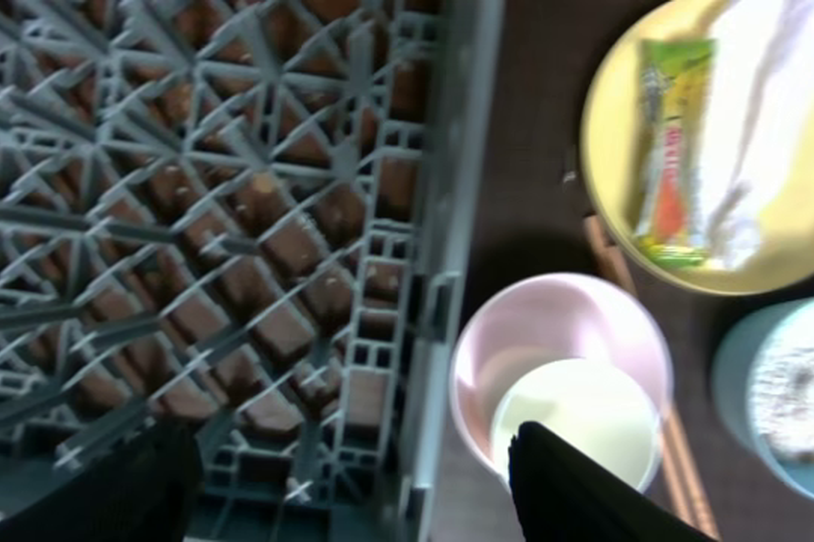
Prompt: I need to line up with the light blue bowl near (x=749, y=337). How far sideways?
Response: Should be 9.3in right.

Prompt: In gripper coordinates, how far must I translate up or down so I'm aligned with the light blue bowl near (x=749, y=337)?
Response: Move 3.5in down.

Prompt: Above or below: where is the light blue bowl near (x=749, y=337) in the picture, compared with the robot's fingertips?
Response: The light blue bowl near (x=749, y=337) appears above the robot's fingertips in the picture.

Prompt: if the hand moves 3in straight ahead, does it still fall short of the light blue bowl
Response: yes

